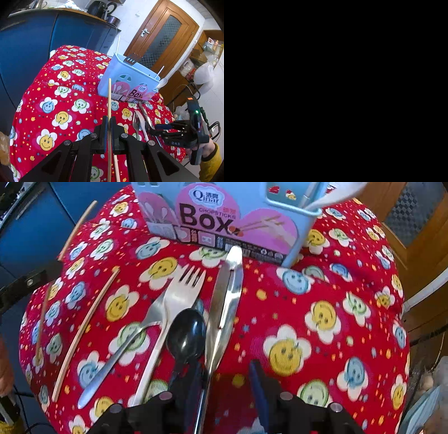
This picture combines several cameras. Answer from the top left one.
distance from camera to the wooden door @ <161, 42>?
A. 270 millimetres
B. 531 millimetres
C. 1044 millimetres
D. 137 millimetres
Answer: C
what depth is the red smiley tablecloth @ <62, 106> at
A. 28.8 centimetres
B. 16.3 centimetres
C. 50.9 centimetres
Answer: B
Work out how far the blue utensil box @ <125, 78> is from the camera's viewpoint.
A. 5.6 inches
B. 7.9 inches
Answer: B
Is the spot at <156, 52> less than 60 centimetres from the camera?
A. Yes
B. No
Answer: B
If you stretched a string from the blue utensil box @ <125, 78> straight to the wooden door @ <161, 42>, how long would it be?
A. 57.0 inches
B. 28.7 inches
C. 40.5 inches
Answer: A
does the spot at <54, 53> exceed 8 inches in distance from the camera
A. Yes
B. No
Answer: A
